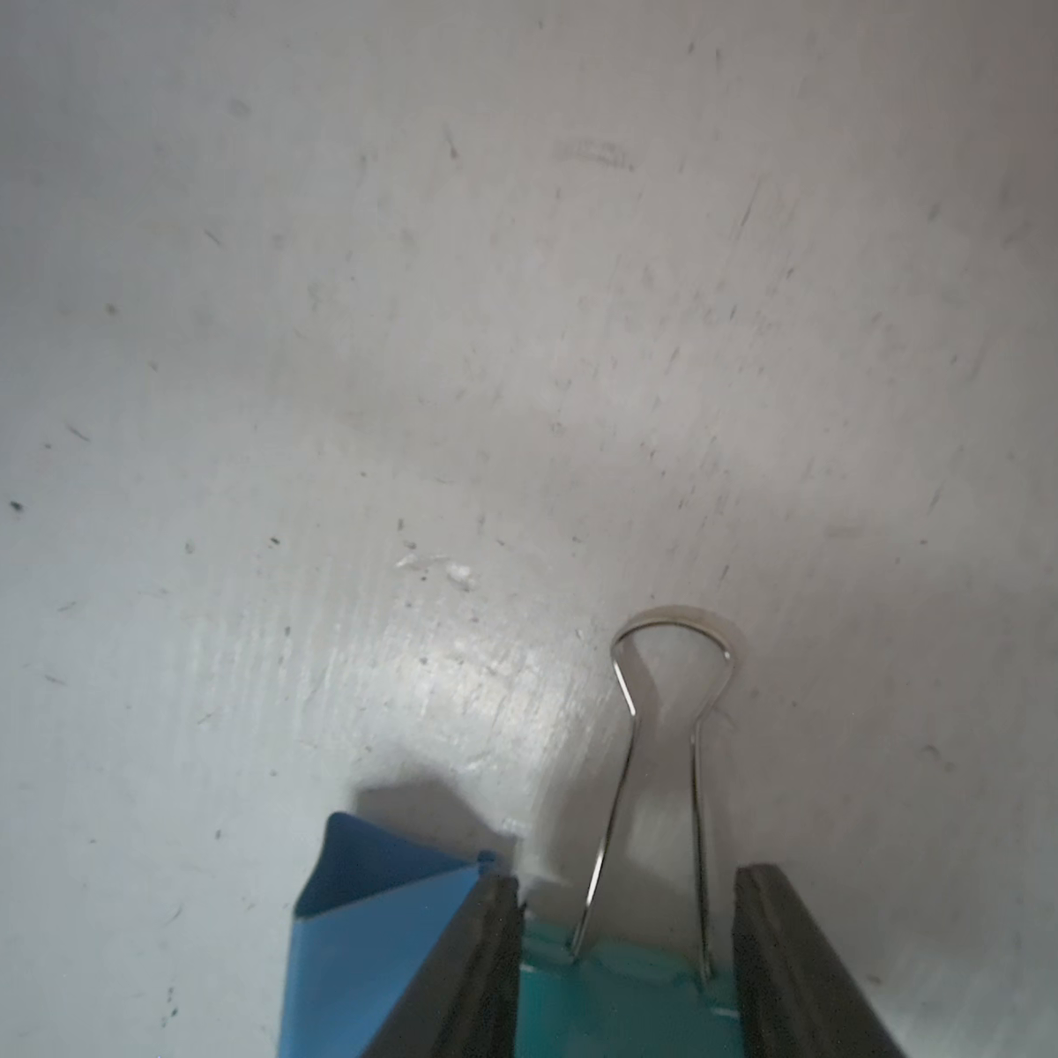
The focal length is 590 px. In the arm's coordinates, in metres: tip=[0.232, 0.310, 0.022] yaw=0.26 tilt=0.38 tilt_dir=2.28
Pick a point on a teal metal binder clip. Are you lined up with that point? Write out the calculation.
Teal metal binder clip: pixel (624, 993)
Where the gripper would land: (604, 854)
Offset right in the picture ~ 0.004 m
Offset up in the picture ~ -0.016 m
Picture right, in the arm's axes = (cos(yaw), sin(yaw)) = (cos(0.26), sin(0.26)) = (0.966, 0.257)
Picture up, in the arm's axes = (-sin(yaw), cos(yaw)) = (-0.257, 0.966)
Move = offset right * picture right + offset up * picture up = 0.004 * (0.966, 0.257) + (-0.016) * (-0.257, 0.966) = (0.008, -0.014) m
New position = tip + move = (0.232, 0.310) + (0.008, -0.014) = (0.240, 0.296) m
Length of the move = sqrt(0.008**2 + (-0.014)**2) = 0.016 m
Lined up (within 0.02 m)? 0.016 < 0.02, so yes
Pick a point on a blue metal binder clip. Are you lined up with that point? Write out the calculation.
Blue metal binder clip: pixel (376, 894)
Where the gripper would land: (604, 854)
Offset right in the picture ~ -0.035 m
Offset up in the picture ~ -0.001 m
Picture right, in the arm's axes = (cos(yaw), sin(yaw)) = (cos(0.26), sin(0.26)) = (0.966, 0.257)
Picture up, in the arm's axes = (-sin(yaw), cos(yaw)) = (-0.257, 0.966)
Move = offset right * picture right + offset up * picture up = -0.035 * (0.966, 0.257) + (-0.001) * (-0.257, 0.966) = (-0.034, -0.010) m
New position = tip + move = (0.232, 0.310) + (-0.034, -0.010) = (0.198, 0.300) m
Length of the move = sqrt((-0.034)**2 + (-0.010)**2) = 0.035 m
Lined up (within 0.02 m)? 0.035 >= 0.02, so no
